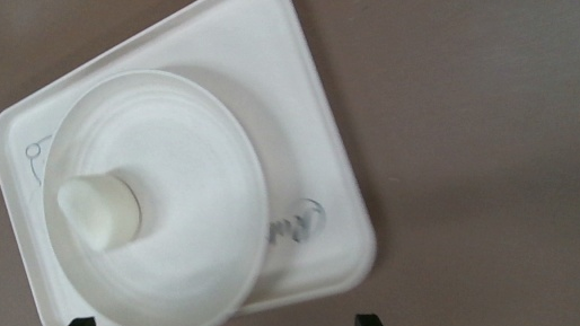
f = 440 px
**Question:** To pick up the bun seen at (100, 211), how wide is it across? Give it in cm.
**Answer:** 4.8 centimeters

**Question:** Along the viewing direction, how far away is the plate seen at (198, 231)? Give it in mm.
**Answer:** 323 millimeters

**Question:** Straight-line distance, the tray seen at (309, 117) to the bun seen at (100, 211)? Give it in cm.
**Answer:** 15.4 centimeters

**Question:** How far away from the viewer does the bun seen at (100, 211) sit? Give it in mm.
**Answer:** 296 millimeters

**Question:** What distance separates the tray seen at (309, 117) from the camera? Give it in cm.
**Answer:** 28.7 centimeters

